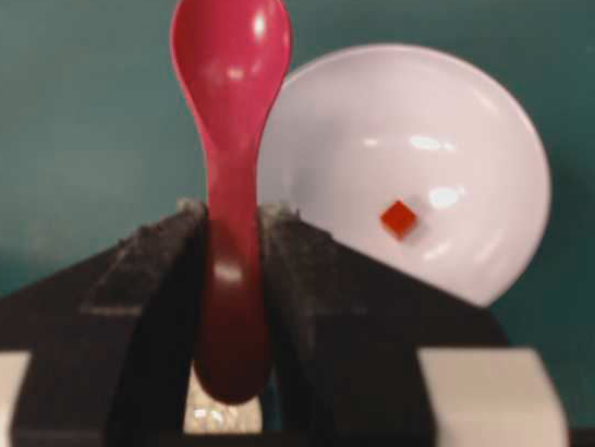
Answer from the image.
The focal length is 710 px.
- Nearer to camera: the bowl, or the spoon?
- The spoon.
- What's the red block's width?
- 1.8cm.
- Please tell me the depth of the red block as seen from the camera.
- 38.9cm.
